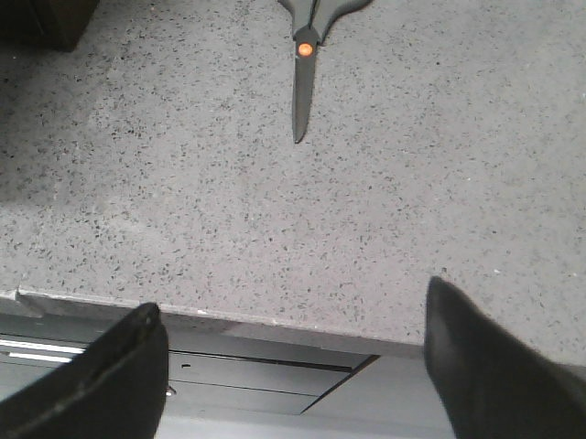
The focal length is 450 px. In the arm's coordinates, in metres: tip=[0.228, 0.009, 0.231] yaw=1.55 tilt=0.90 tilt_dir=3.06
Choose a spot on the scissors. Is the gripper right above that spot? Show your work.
Scissors: pixel (314, 16)
Spot straight below the gripper: (283, 402)
Offset right in the image ≈ 0.023 m
Offset up in the image ≈ 0.276 m
Image right, in the arm's axes = (cos(yaw), sin(yaw)) = (cos(1.55), sin(1.55)) = (0.021, 1.000)
Image up, in the arm's axes = (-sin(yaw), cos(yaw)) = (-1.000, 0.021)
Move = offset right × image right + offset up × image up = 0.023 × (0.021, 1.000) + 0.276 × (-1.000, 0.021) = (-0.276, 0.029) m
Target = tip + move = (0.228, 0.009) + (-0.276, 0.029) = (-0.048, 0.038) m
Length of the move = √((-0.276)² + 0.029²) = 0.278 m
Lined up (within 0.02 m)? 0.278 ≥ 0.02, so no
